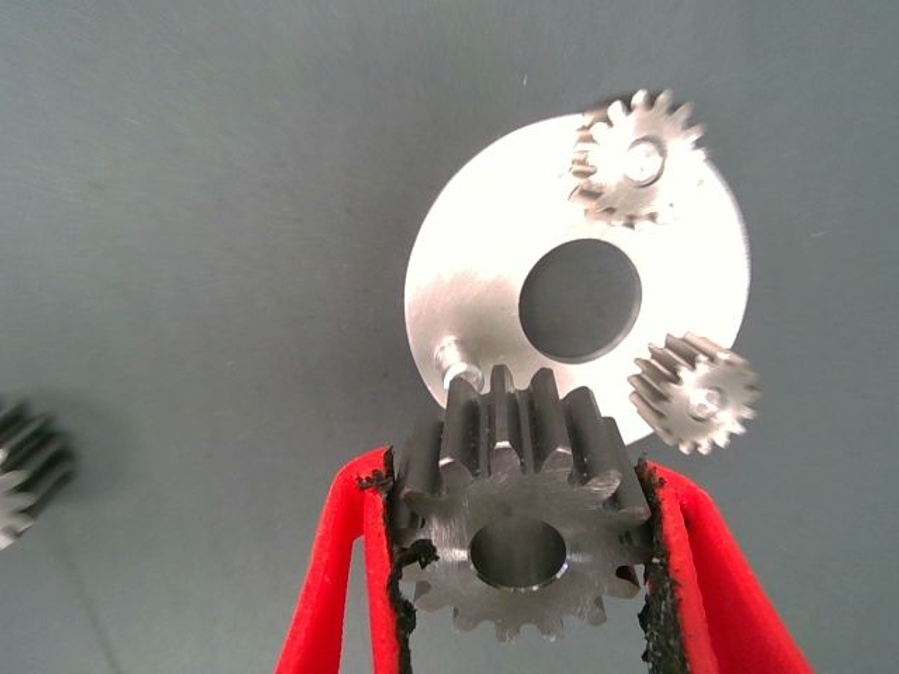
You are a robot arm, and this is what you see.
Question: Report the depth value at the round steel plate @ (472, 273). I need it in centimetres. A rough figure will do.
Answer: Depth: 22 cm.

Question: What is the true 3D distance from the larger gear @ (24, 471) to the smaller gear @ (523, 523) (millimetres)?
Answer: It's about 217 mm.

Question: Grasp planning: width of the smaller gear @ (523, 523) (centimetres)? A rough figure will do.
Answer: Looks like 4 cm.

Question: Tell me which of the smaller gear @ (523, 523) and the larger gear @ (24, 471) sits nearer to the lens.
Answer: It's the smaller gear.

